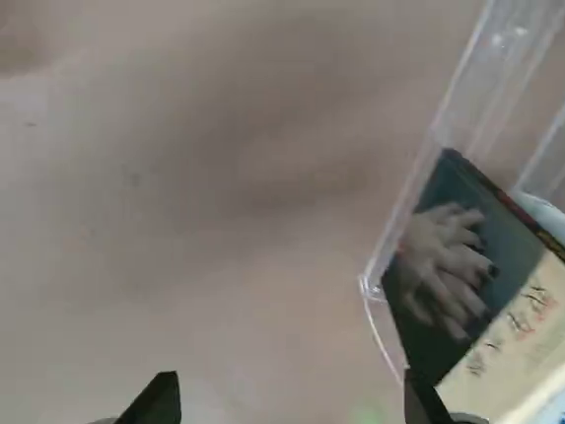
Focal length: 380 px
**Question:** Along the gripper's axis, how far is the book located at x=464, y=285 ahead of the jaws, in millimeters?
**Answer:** 142 mm

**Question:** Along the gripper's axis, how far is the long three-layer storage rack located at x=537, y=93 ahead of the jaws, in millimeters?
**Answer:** 189 mm

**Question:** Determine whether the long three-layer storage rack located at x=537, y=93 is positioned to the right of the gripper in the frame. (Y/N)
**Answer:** Y

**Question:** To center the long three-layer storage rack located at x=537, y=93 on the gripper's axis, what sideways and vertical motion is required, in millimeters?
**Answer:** 197 mm to the right / 158 mm up

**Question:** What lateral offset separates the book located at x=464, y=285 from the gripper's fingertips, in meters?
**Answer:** 0.123 m to the right

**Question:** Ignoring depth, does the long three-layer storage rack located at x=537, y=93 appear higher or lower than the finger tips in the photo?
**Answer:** higher

